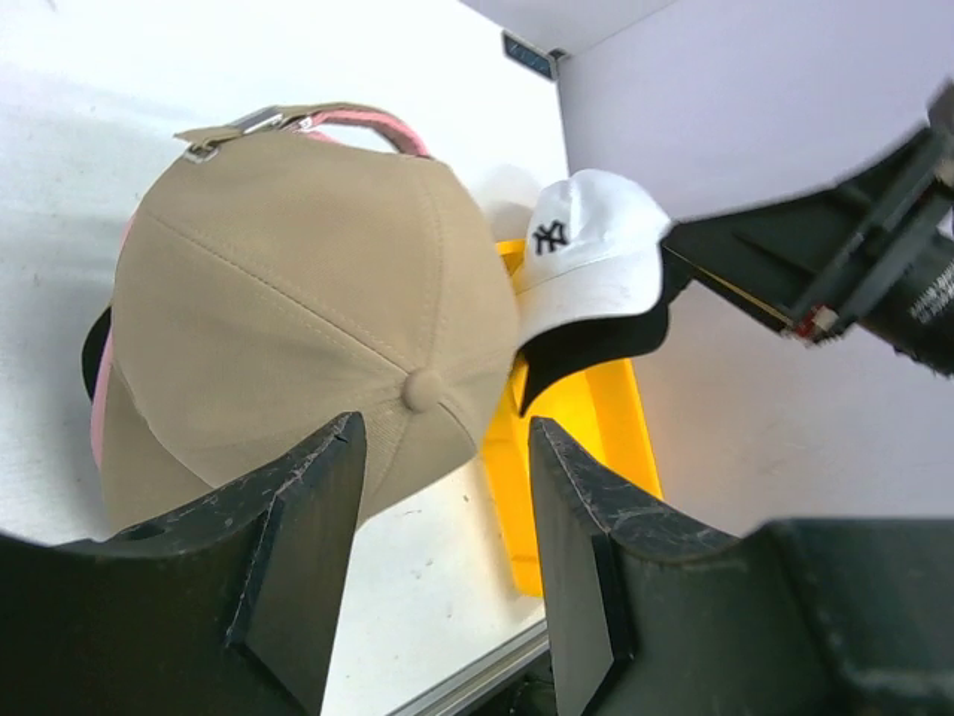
1. If the robot pushed the tan cap near (298, 315) sideways toward the black cap near (598, 346), would it push to the left or right, as seen by the camera?
right
2. Scanning the photo from left to right, which object comes up first: the tan cap near (298, 315) or the white cap near (598, 245)?
the tan cap
3. If I draw an arrow from the pink cap near (373, 121) to the gripper, does it point left or right?
right
4. To stretch a string straight from the camera to one object, which needs the shorter string, the pink cap near (373, 121) or the white cap near (598, 245)?
the pink cap
5. Using a heat-style depth colormap where near is light and far is dark, would the white cap near (598, 245) or the tan cap near (298, 315) be the darker patch? Answer the white cap near (598, 245) or the tan cap near (298, 315).
the white cap
